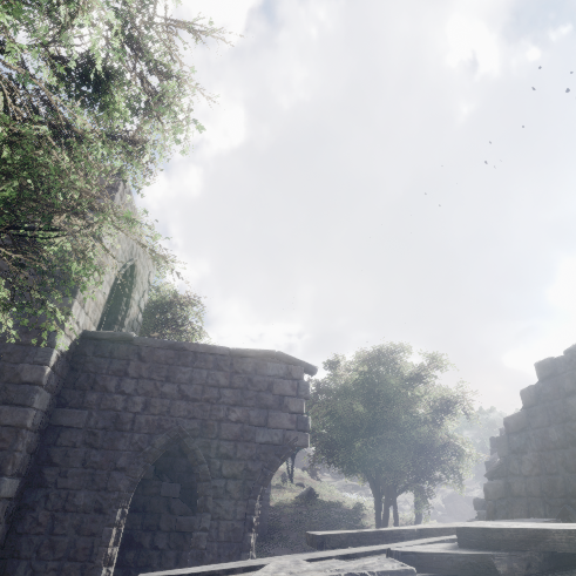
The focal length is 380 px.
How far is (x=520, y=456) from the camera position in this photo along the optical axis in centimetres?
773

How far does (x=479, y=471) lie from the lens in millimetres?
64657

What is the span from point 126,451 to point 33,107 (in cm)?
751

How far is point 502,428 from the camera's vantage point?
46.3 feet

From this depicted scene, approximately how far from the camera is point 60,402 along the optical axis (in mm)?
9053

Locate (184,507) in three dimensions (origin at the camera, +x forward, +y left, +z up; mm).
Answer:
(10917, 2934, -6327)

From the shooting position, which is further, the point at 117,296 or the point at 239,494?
the point at 117,296

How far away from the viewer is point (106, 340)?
32.4ft

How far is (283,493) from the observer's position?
106 feet

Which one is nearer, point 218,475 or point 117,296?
point 218,475

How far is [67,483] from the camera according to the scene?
8341 millimetres

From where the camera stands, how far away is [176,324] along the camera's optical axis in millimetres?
15954

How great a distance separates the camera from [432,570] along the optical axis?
2.18 metres

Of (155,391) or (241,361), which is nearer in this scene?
(155,391)

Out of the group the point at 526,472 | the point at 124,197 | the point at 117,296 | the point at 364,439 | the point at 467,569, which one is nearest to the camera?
the point at 467,569

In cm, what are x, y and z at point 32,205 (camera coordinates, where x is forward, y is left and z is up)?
(234, 151, 48)

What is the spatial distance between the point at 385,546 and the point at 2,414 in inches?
306

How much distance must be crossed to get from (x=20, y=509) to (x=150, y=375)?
138 inches

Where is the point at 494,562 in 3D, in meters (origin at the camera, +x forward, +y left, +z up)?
(2.09, -1.21, -1.60)

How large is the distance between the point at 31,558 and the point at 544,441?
10.5m

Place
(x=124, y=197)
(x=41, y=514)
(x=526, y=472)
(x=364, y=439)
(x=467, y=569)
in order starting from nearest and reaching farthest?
(x=467, y=569) → (x=526, y=472) → (x=41, y=514) → (x=124, y=197) → (x=364, y=439)

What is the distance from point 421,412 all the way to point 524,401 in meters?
8.10

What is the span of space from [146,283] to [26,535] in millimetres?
8922
